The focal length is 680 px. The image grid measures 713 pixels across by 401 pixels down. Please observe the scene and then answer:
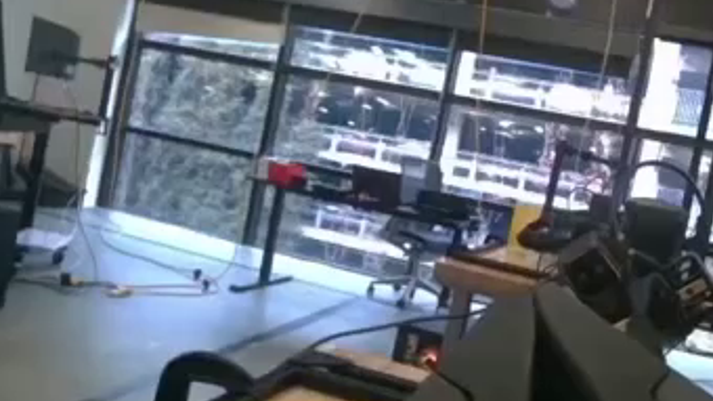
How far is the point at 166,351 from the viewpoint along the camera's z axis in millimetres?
3476

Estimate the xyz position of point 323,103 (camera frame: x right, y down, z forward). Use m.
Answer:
(-0.229, -0.745, 5.351)

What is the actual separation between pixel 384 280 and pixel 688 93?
2.508 metres

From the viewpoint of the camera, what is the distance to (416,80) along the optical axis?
509.1cm

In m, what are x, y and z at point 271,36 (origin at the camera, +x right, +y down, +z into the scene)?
(-0.645, -1.292, 5.523)

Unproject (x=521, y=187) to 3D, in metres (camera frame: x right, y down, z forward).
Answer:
(1.181, -0.089, 4.752)

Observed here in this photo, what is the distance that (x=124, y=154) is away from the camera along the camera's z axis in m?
5.952

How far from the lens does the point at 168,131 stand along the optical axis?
19.016ft

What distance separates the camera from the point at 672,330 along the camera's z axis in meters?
0.534

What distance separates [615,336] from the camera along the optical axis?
0.263 ft

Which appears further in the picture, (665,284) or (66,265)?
(66,265)

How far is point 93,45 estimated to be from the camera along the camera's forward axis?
18.347 ft

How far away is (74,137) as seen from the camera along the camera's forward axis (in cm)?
535.3

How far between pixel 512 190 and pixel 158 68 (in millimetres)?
3085

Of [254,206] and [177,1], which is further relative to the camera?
[177,1]

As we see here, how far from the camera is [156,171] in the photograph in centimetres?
583.2

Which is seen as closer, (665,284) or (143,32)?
(665,284)

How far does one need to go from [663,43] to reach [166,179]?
398.5 centimetres

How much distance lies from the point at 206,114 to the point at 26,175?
1.431 metres

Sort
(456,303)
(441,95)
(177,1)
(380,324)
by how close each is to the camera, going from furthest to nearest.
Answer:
1. (177,1)
2. (441,95)
3. (380,324)
4. (456,303)

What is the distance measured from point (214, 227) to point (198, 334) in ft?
6.246

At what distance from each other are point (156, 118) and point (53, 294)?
2121mm

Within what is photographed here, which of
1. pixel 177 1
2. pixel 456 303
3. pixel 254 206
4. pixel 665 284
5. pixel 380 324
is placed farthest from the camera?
pixel 177 1
